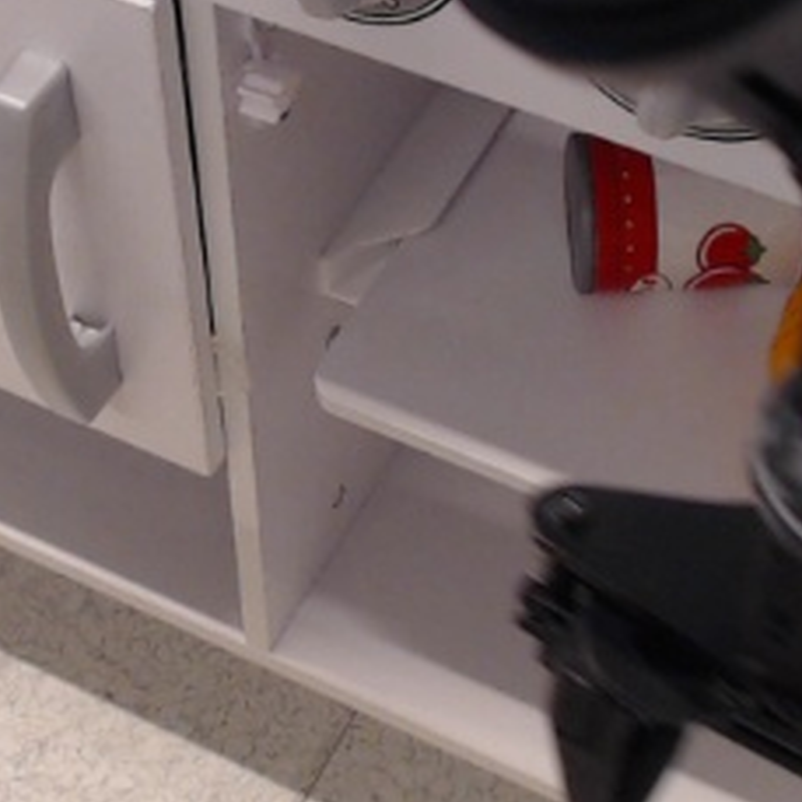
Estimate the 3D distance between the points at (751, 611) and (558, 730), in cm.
5.4
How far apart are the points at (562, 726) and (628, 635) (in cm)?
2.1
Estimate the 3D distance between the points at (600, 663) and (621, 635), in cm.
0.6
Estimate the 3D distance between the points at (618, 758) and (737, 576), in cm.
3.8
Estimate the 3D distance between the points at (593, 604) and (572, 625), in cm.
0.5
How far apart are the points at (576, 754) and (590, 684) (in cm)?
2.1
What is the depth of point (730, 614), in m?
0.312
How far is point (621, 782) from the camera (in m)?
0.341
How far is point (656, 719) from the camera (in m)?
0.347
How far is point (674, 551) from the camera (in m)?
0.320
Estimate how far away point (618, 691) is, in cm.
32.3
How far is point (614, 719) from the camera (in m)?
0.326
